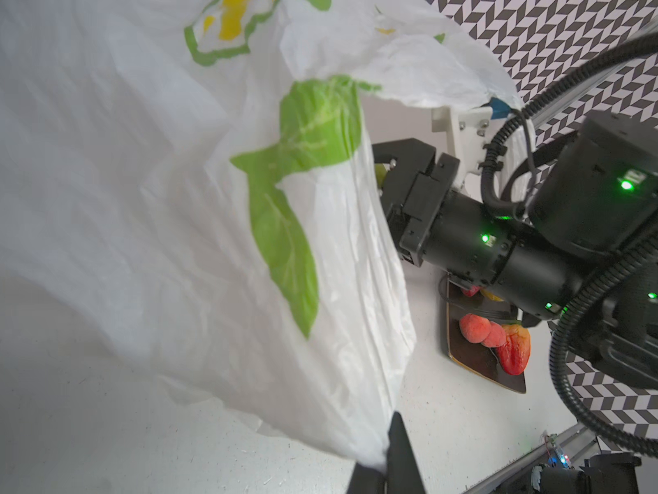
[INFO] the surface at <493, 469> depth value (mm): 337
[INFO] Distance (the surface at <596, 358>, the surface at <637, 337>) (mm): 24
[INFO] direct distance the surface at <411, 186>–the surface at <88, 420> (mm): 248
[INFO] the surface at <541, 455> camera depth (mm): 391
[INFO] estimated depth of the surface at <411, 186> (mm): 180
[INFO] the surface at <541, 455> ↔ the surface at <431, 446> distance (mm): 252
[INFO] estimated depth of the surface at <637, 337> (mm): 130
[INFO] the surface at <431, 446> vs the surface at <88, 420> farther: surface at <431, 446>
